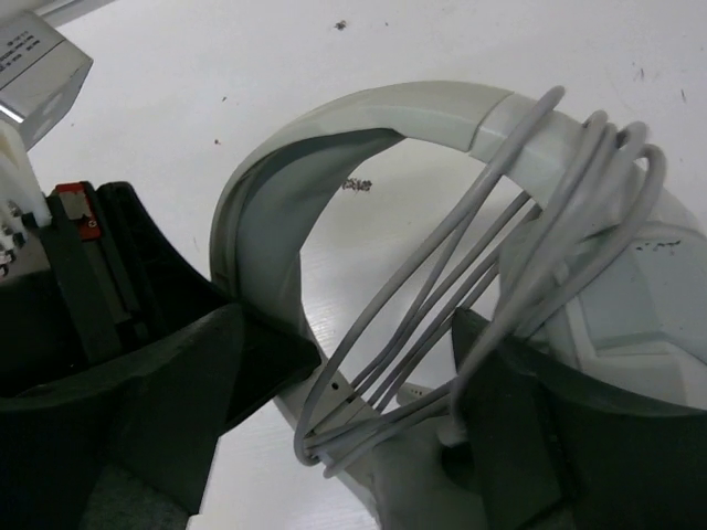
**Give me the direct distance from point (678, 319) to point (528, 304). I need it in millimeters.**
31 millimetres

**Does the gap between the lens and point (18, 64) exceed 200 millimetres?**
no

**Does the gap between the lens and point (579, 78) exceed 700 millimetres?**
no

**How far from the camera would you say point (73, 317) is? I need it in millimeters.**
125 millimetres

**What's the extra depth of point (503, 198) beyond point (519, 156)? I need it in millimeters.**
268 millimetres

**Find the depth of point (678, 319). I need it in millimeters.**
91 millimetres

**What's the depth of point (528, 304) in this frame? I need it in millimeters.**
107 millimetres

